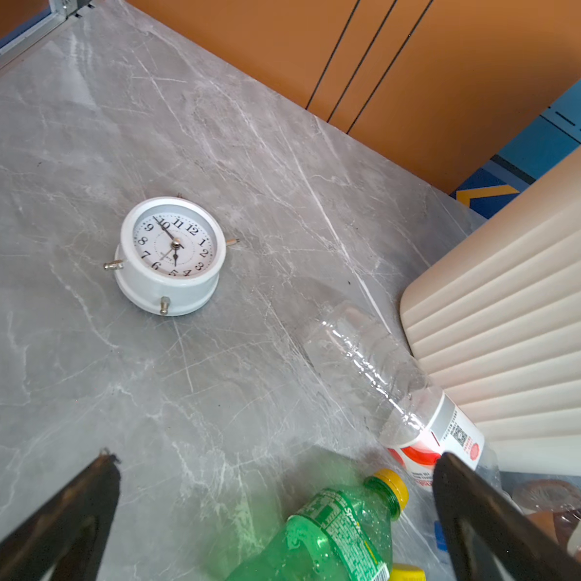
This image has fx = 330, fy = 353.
Prompt: Swiping the white alarm clock at (167, 264) away from the gripper: left or right, from the camera's view?
Options: left | right
Response: left

Prompt: From the camera's view, which of right or left makes the statement 'the green bottle at (333, 546) lies to the ___ of the white alarm clock at (167, 264)' untrue?
Options: left | right
Response: left

Prompt: For someone facing the camera, would it be right to tell them the label at (452, 434) is on their left compared to the green bottle at (333, 546)?
Options: yes | no
Response: yes

